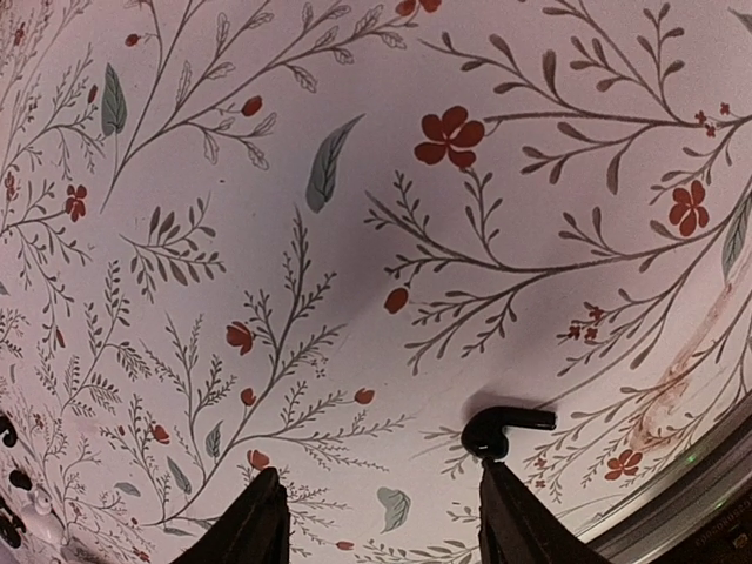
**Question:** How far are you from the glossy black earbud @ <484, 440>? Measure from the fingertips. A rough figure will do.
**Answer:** approx. 4cm

